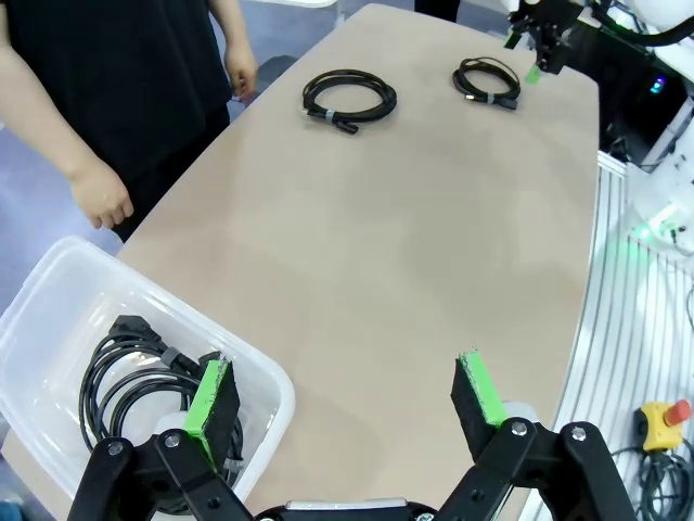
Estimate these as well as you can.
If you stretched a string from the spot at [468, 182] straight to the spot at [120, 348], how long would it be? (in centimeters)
approx. 50.9 cm
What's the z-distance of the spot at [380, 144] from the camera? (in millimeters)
approx. 585 mm
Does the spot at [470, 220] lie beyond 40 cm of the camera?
yes
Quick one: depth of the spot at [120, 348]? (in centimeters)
approx. 37.5 cm
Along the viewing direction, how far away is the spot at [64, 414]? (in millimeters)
approx. 367 mm
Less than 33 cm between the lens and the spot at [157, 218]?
no
